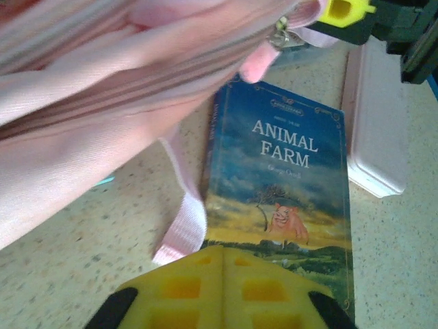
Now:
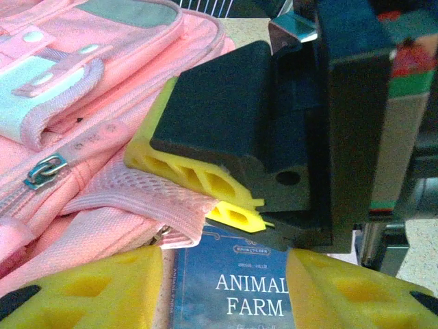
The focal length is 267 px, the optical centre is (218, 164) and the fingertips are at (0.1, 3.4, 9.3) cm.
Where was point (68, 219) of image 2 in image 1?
out of view
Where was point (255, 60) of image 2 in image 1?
out of view
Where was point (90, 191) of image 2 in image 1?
out of view
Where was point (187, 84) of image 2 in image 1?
out of view
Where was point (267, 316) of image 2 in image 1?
[294, 164]
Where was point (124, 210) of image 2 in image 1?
out of view
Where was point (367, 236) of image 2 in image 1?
out of view
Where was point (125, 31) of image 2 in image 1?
out of view
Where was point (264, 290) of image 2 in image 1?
[294, 143]
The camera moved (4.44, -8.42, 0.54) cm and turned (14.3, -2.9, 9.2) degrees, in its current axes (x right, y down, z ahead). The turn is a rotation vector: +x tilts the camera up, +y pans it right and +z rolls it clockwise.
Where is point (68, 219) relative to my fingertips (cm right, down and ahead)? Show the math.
Same point in image 1: out of view, so can't triangulate
Estimated depth: about 11.5 cm
Right of the camera = (x - centre x) * depth / focal length = (68 - 218) * 11.5 / 267 = -6.5 cm
Down from the camera = (y - centre y) * depth / focal length = (219 - 164) * 11.5 / 267 = 2.4 cm
Offset = (right, down, depth) - fingertips = (-6.5, 2.4, 11.5) - (0.1, 3.4, 9.3) = (-6.6, -1.0, 2.2) cm
Between the fingers? no
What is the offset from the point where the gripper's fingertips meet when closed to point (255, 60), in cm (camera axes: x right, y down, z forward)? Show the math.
Same point in image 1: out of view, so can't triangulate
Estimated depth: about 8.7 cm
Right of the camera = (x - centre x) * depth / focal length = (255 - 218) * 8.7 / 267 = 1.2 cm
Down from the camera = (y - centre y) * depth / focal length = (60 - 164) * 8.7 / 267 = -3.4 cm
Offset = (right, down, depth) - fingertips = (1.2, -3.4, 8.7) - (0.1, 3.4, 9.3) = (1.1, -6.8, -0.6) cm
Between the fingers? no
